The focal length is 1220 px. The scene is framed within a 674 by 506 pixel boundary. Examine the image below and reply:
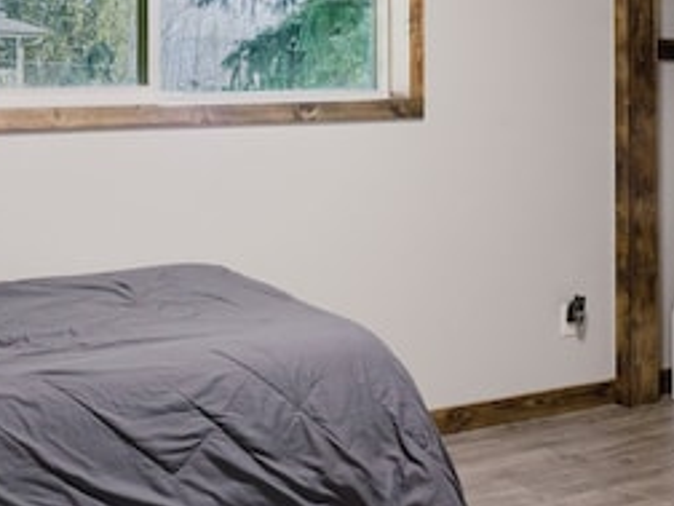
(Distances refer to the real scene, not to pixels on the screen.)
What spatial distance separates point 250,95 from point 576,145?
1.44 m

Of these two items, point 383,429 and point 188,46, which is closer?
point 383,429

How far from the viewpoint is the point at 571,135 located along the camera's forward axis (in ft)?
16.6

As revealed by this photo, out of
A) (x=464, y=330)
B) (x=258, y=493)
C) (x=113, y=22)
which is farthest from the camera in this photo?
(x=464, y=330)

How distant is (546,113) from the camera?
498 cm

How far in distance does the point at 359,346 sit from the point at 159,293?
77 cm

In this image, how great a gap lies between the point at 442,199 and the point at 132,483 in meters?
2.37

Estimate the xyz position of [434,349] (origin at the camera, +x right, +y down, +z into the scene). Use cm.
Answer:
(36, 36, 479)

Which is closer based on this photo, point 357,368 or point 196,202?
point 357,368

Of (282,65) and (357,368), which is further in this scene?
(282,65)

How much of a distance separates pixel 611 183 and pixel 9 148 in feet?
8.47

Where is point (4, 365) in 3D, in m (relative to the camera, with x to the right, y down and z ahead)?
(-0.76, 0.26, 2.75)

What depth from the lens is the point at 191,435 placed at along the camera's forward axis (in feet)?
8.99

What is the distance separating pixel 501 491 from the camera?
420cm

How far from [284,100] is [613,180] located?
1555 millimetres

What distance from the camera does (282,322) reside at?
10.4ft

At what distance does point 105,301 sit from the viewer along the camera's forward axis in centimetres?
347

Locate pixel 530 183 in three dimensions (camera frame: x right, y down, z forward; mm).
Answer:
(760, -282, 4979)

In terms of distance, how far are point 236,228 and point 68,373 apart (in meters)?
1.64

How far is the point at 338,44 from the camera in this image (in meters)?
4.66

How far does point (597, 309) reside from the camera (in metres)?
5.23

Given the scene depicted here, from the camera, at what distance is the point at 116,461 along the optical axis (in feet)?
8.67

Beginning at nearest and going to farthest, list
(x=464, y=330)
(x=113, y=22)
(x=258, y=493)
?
(x=258, y=493), (x=113, y=22), (x=464, y=330)
